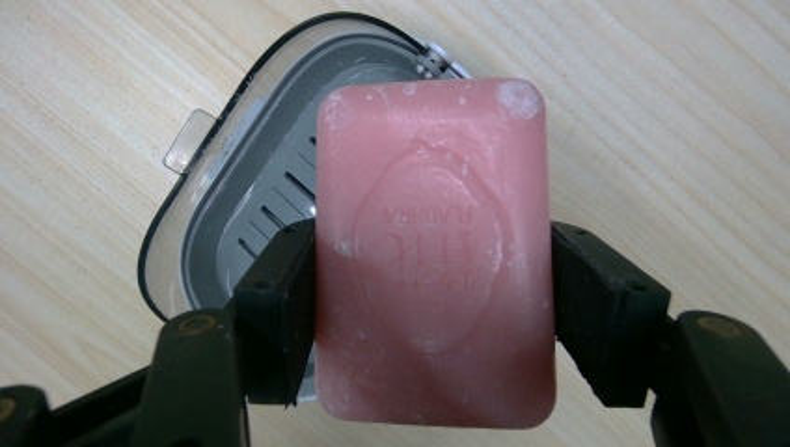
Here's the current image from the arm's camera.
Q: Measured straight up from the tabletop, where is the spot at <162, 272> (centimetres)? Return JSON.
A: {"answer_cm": 0}
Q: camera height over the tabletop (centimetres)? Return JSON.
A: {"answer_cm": 18}
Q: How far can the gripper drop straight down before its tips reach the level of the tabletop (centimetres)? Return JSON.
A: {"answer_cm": 7}
